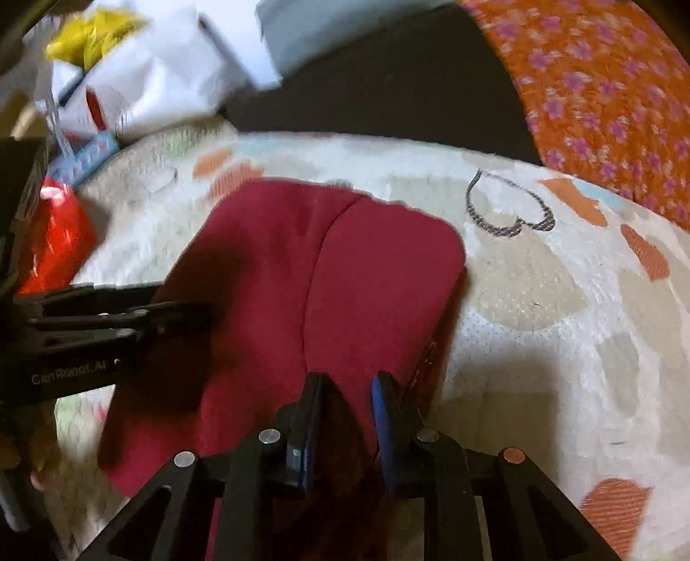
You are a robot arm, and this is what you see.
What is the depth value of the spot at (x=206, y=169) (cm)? 41.7 cm
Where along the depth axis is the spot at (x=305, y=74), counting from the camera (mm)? 410 mm
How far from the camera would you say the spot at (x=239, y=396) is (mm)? 119 mm
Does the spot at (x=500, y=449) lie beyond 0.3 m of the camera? no
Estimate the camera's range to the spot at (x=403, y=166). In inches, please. 12.9 in
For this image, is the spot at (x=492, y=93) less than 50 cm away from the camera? yes
